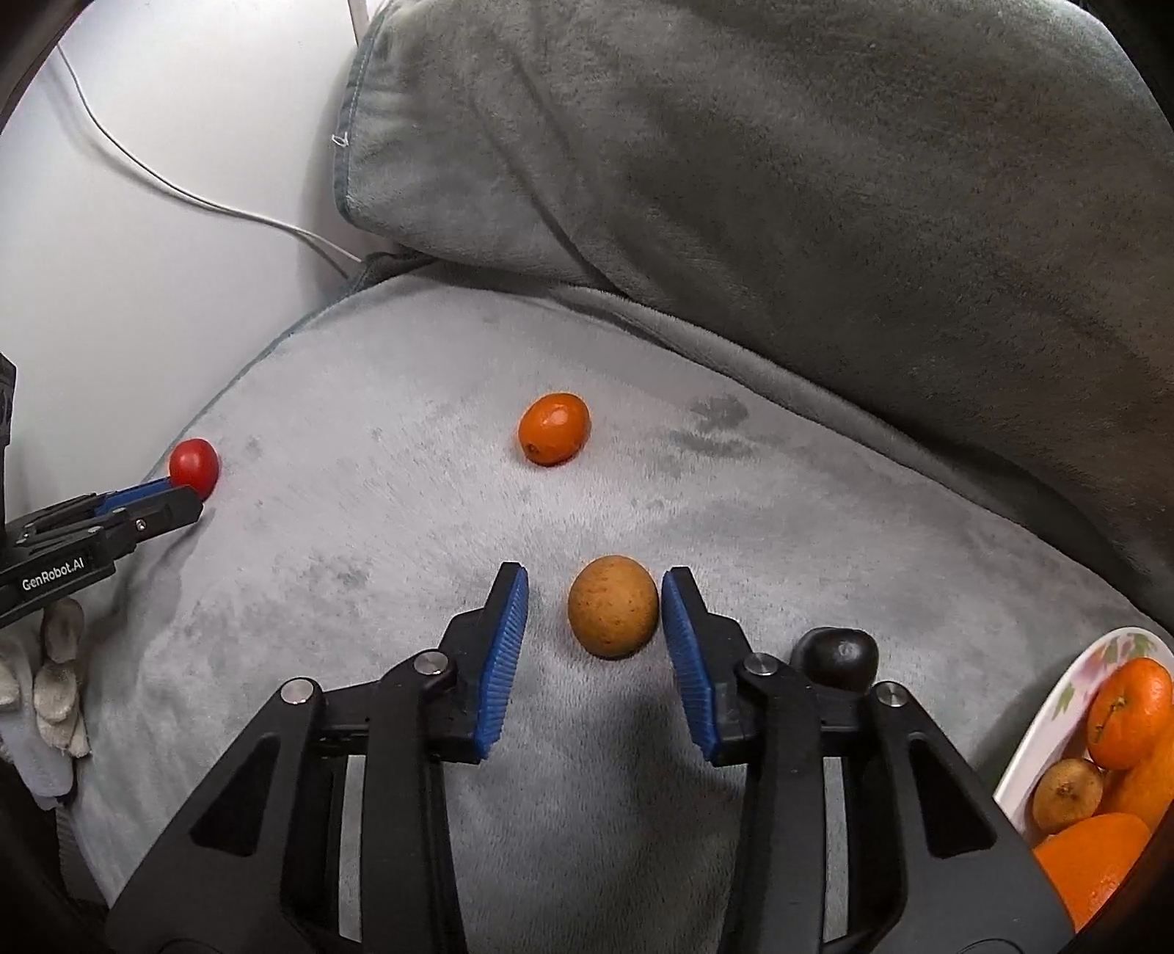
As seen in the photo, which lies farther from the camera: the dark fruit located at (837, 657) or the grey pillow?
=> the grey pillow
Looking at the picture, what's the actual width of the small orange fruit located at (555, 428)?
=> 2.7 cm
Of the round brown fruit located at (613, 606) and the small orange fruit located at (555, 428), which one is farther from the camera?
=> the small orange fruit
